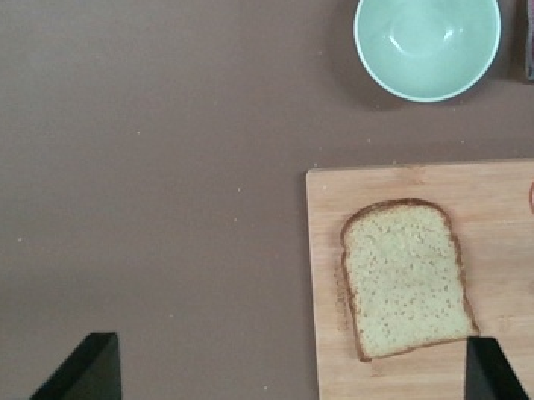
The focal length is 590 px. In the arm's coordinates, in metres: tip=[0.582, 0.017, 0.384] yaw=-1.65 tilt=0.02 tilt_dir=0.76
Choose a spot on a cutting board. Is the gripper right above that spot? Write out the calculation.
Cutting board: at (510, 249)
Where the gripper would land: (327, 157)
Error right in the image ≈ 0.169 m
Error up in the image ≈ -0.086 m
Image right, in the arm's axes = (cos(yaw), sin(yaw)) = (cos(-1.65), sin(-1.65)) = (-0.079, -0.997)
Image up, in the arm's axes = (-sin(yaw), cos(yaw)) = (0.997, -0.079)
Move = error right · image right + error up · image up = 0.169 · (-0.079, -0.997) + (-0.086) · (0.997, -0.079) = (-0.099, -0.162) m
New position = tip + move = (0.582, 0.017) + (-0.099, -0.162) = (0.483, -0.145) m
Distance to move = √((-0.099)² + (-0.162)²) = 0.190 m
Lined up (within 0.02 m)? 0.190 ≥ 0.02, so no
